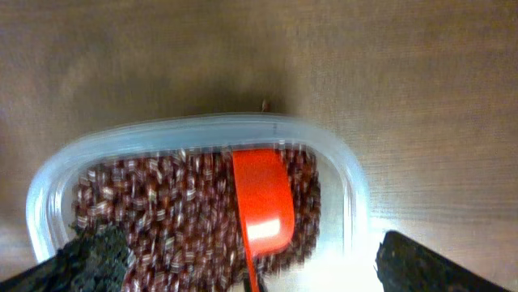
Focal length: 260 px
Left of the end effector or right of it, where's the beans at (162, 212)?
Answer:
Left.
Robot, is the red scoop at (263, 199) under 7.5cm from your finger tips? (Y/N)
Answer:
Y.
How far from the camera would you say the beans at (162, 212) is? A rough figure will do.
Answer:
14cm.
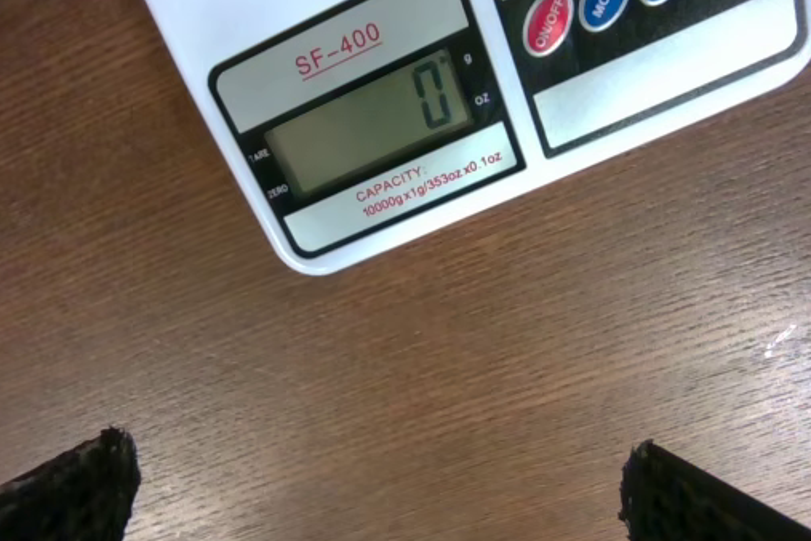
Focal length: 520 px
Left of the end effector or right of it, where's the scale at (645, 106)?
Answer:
Right.
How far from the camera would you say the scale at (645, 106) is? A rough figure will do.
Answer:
13cm.
